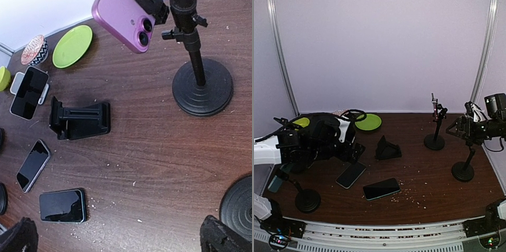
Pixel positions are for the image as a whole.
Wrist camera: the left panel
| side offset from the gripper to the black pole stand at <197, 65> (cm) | 12 to the right |
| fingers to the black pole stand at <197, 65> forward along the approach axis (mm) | 205 |
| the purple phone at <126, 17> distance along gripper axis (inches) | 5 |
